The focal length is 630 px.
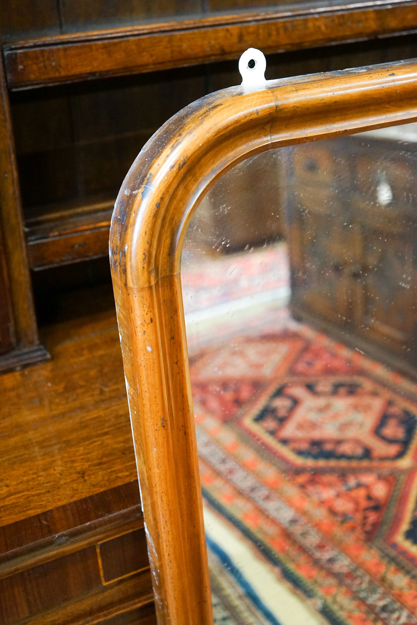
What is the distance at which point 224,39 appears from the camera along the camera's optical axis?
1345 millimetres

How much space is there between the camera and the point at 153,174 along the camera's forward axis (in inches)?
16.6

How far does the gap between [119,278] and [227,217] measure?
9cm

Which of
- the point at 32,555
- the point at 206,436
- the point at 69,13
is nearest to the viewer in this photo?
the point at 206,436

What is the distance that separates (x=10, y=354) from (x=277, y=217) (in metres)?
0.92

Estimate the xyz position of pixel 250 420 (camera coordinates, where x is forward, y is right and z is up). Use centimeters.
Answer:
(56, 4, -10)

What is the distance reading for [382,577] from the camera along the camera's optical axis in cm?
68

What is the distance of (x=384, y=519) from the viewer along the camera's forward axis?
0.67m

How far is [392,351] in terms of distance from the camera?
2.14 feet

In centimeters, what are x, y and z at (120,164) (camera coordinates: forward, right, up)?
(162, -22, 38)

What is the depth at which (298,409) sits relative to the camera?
0.59 m

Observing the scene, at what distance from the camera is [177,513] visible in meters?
0.53

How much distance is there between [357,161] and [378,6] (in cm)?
117

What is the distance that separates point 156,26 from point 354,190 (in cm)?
91

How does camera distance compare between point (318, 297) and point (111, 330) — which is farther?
point (111, 330)

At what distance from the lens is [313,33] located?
4.69 feet

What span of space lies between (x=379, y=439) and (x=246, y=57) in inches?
15.3

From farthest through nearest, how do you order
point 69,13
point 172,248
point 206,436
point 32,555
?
point 69,13 → point 32,555 → point 206,436 → point 172,248

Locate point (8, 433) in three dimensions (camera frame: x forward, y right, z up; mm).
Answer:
(1075, -341, -205)

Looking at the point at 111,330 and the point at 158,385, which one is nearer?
the point at 158,385

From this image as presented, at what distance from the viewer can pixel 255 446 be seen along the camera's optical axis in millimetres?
568

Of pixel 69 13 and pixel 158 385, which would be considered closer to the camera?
pixel 158 385

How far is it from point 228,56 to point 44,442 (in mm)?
896
